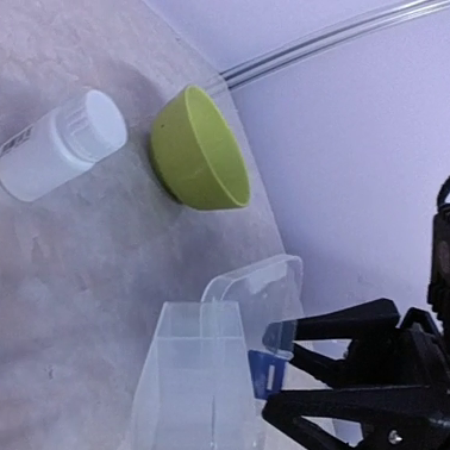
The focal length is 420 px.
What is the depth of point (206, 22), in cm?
57.6
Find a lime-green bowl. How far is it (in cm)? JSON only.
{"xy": [199, 164], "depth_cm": 29.5}
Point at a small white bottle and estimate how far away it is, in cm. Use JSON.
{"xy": [80, 132], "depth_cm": 16.0}
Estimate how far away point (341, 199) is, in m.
0.704
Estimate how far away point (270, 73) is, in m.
0.748
